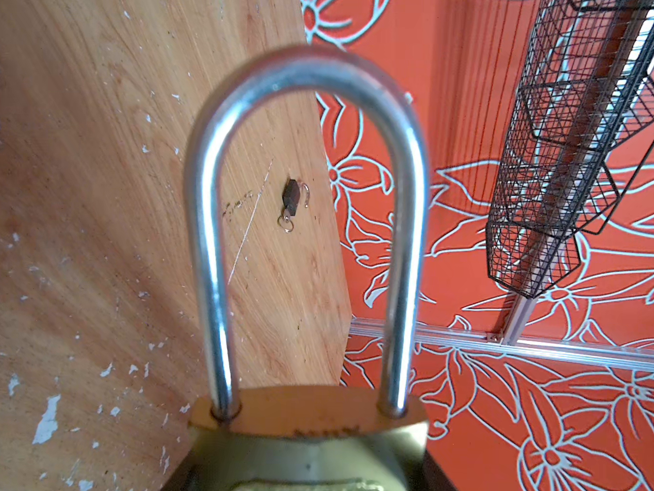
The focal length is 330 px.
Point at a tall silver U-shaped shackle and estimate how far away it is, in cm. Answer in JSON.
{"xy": [298, 67], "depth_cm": 5.5}
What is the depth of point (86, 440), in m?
0.170
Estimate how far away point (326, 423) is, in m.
0.077
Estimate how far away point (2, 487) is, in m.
0.135
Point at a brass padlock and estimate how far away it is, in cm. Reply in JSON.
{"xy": [307, 457], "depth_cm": 7.6}
